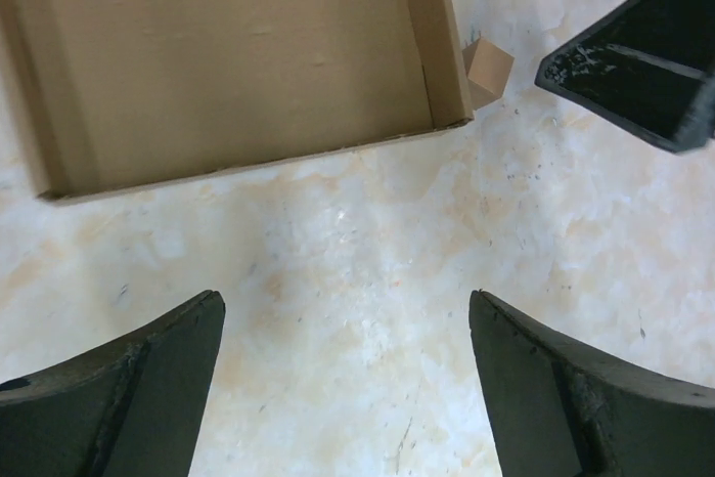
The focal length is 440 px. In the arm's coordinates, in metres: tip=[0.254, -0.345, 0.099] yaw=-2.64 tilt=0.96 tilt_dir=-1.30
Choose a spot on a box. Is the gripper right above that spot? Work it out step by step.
Box: at (176, 89)
Where the gripper would land: (293, 290)
Gap right in the picture ≈ -0.060 m
Gap up in the picture ≈ 0.098 m
Picture right, in the arm's axes = (cos(yaw), sin(yaw)) = (cos(-2.64), sin(-2.64)) = (-0.877, -0.481)
Picture up, in the arm's axes = (-sin(yaw), cos(yaw)) = (0.481, -0.877)
Move = gap right × picture right + gap up × picture up = -0.060 × (-0.877, -0.481) + 0.098 × (0.481, -0.877) = (0.100, -0.057) m
New position = tip + move = (0.254, -0.345) + (0.100, -0.057) = (0.354, -0.402) m
Distance to move = √(0.100² + (-0.057)²) = 0.115 m
Lined up (within 0.02 m)? 0.115 ≥ 0.02, so no
